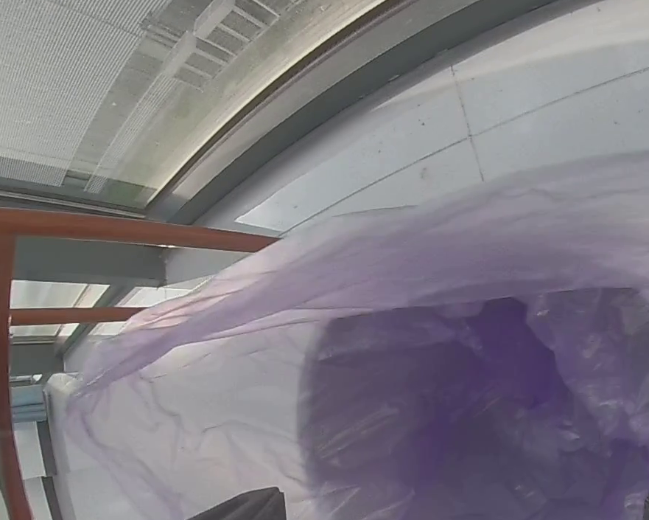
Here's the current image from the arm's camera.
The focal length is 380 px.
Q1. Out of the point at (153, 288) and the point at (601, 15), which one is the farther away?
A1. the point at (153, 288)

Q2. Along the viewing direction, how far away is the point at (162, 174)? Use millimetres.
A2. about 813 mm

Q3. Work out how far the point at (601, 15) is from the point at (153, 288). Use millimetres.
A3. about 1022 mm

